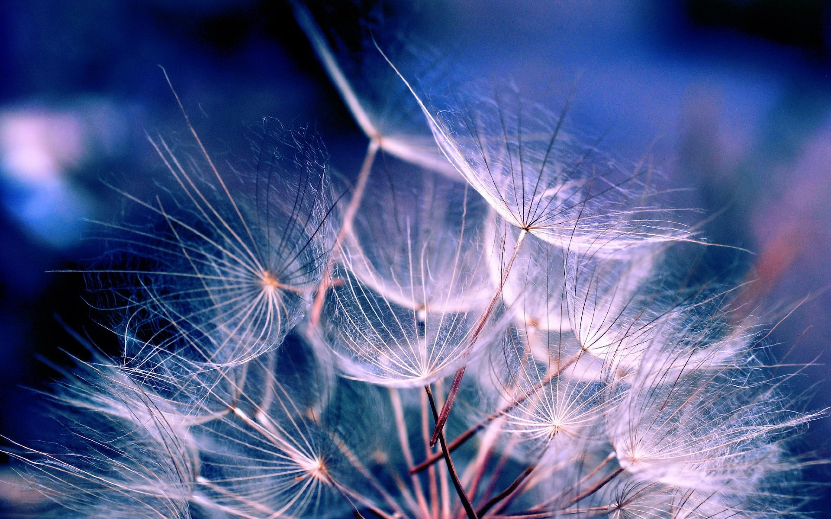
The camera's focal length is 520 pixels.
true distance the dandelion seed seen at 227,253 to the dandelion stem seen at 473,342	3.0 cm
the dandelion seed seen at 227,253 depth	5.6 cm
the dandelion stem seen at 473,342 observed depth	4.1 cm
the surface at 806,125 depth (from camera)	6.4 cm
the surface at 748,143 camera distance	6.5 cm
